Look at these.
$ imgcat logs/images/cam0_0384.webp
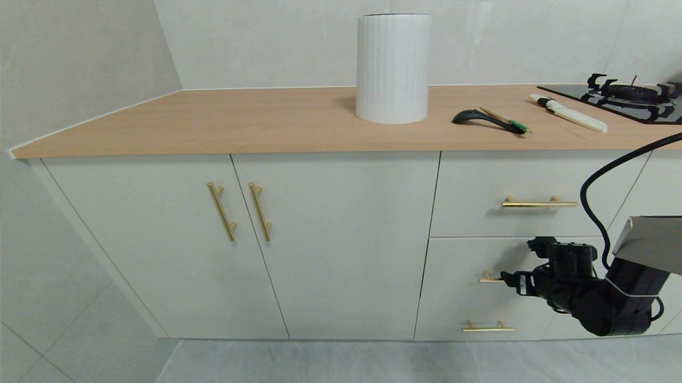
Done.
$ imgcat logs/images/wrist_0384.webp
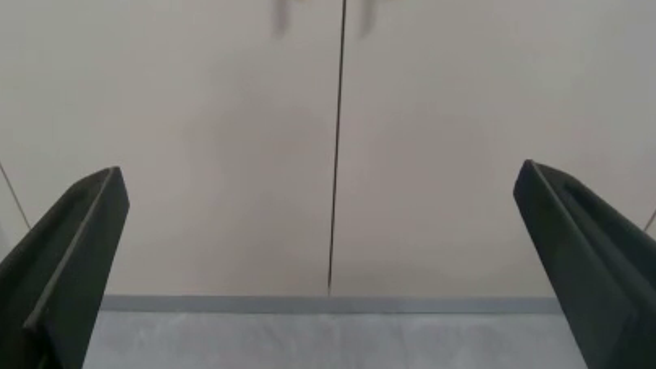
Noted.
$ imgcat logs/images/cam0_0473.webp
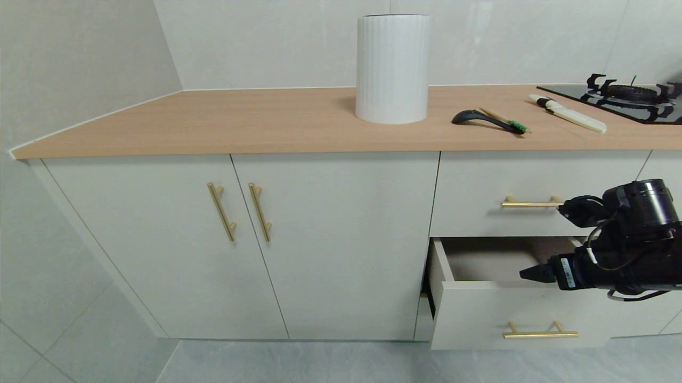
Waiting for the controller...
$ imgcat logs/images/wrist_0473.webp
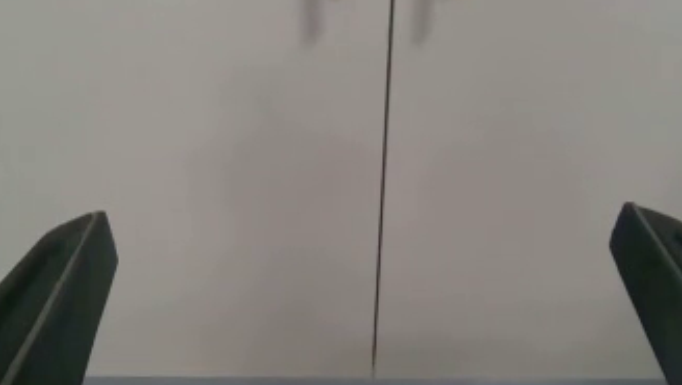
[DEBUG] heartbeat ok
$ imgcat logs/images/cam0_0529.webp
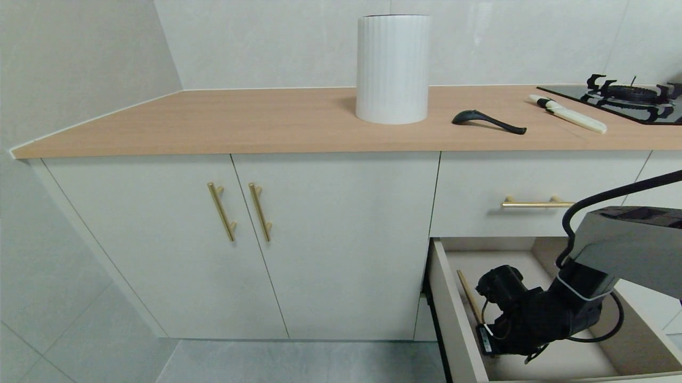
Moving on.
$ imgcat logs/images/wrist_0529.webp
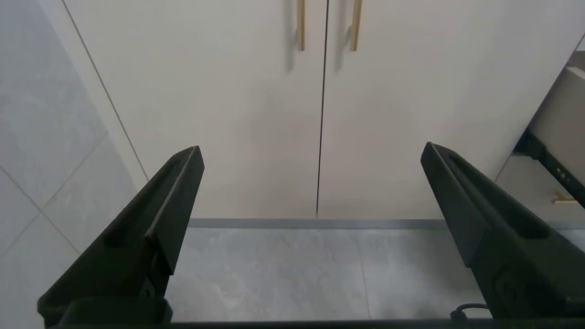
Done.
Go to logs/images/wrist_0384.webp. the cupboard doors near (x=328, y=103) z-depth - 60 centimetres
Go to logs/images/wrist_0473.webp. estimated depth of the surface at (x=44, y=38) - 55 centimetres
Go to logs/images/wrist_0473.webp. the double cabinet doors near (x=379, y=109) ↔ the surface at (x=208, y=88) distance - 14 centimetres
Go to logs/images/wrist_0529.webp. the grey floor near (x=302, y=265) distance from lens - 84 centimetres
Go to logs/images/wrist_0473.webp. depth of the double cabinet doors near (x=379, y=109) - 59 centimetres
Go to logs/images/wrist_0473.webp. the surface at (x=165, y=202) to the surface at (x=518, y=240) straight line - 35 centimetres
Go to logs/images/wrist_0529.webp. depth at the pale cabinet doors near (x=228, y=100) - 58 centimetres
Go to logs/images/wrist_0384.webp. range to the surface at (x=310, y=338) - 88 centimetres
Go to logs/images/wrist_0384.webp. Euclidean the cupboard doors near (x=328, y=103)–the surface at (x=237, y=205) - 19 centimetres
